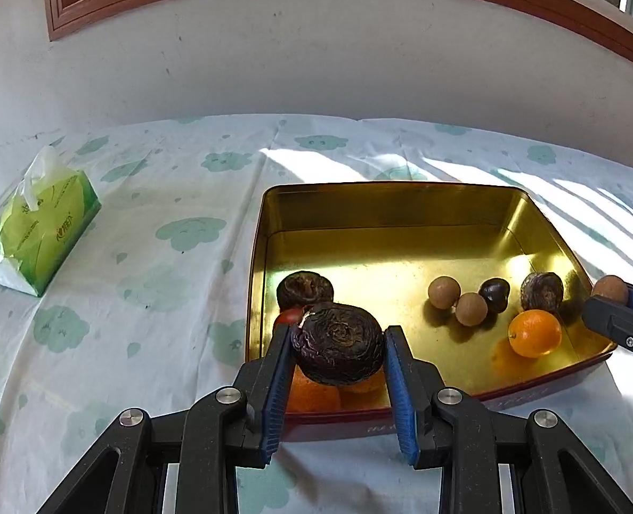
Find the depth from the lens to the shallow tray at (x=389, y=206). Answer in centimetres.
That's 27.2 centimetres.
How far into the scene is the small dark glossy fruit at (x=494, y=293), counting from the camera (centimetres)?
About 21.3 centimetres.
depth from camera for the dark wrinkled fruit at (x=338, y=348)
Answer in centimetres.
About 10.6 centimetres.
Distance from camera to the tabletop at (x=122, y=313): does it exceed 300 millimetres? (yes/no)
No.
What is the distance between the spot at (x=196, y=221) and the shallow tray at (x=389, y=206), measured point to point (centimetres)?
My estimate is 18.0 centimetres.
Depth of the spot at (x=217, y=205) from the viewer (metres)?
About 0.317 metres from the camera.
